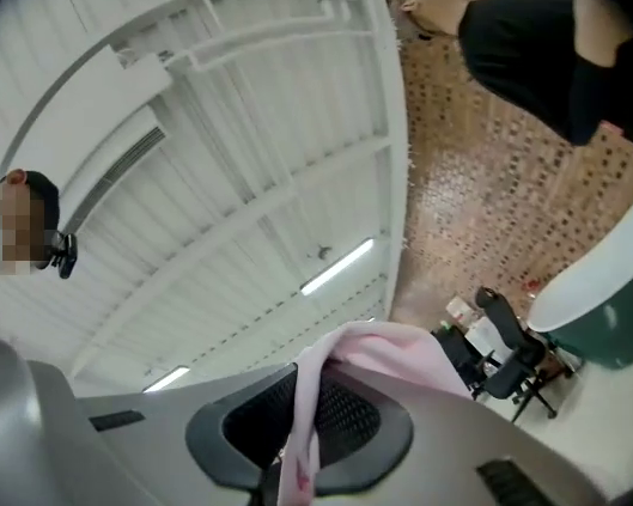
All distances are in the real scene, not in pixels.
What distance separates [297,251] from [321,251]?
0.462 metres

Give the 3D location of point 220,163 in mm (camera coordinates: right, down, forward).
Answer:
(-806, -780, 1350)

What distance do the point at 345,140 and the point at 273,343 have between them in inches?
157.35

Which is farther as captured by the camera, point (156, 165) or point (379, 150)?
point (379, 150)

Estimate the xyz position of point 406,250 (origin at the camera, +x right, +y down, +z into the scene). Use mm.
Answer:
(1568, -53, 3001)

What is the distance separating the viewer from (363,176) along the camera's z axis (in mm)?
2307

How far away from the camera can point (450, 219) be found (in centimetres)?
183.8

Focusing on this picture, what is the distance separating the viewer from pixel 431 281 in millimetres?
2764

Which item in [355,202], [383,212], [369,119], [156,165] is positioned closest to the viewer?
[156,165]

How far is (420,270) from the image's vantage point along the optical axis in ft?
9.549

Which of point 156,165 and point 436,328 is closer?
point 156,165

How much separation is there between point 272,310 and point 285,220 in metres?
1.652

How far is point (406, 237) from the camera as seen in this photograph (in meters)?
2.800

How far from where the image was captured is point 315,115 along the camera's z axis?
1533 mm

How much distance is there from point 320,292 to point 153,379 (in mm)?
3826

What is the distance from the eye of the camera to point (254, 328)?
2802 mm

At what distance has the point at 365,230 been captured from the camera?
3.027 metres
